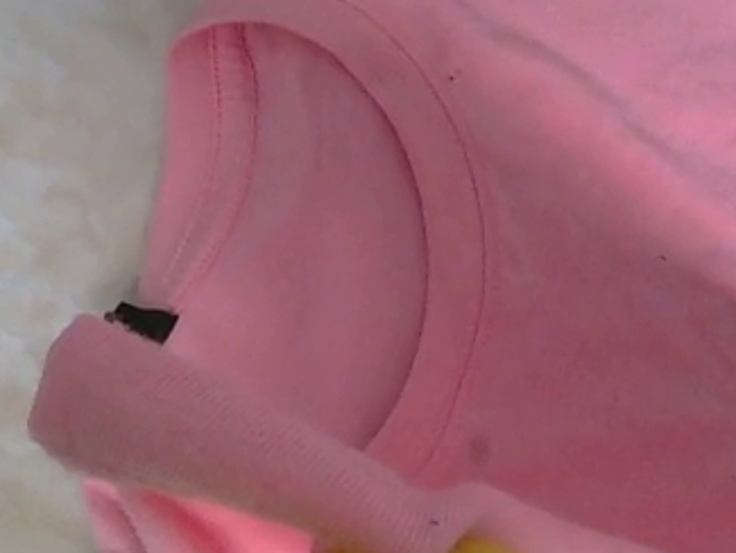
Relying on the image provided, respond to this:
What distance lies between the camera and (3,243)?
23.0 centimetres

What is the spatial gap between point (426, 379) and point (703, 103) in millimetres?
114

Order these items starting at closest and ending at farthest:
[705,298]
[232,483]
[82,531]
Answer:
[232,483] → [82,531] → [705,298]

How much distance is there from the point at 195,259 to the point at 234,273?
10 millimetres

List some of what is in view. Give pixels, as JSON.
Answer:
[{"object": "small dark tag", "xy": [143, 320]}]

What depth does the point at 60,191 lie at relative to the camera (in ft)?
0.762

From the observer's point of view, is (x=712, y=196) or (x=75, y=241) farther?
(x=712, y=196)

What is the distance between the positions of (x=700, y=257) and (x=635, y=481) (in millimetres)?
67

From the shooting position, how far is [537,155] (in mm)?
248

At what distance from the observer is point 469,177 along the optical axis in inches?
9.66

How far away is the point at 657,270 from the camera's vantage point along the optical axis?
0.251 meters

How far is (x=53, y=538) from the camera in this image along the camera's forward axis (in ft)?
0.747

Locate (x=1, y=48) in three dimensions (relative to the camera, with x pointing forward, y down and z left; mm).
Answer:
(232, -59, 94)

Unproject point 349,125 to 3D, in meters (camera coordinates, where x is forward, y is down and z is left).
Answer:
(0.243, -0.041, 0.005)

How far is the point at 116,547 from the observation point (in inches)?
8.91

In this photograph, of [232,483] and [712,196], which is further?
[712,196]

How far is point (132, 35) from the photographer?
23.7cm
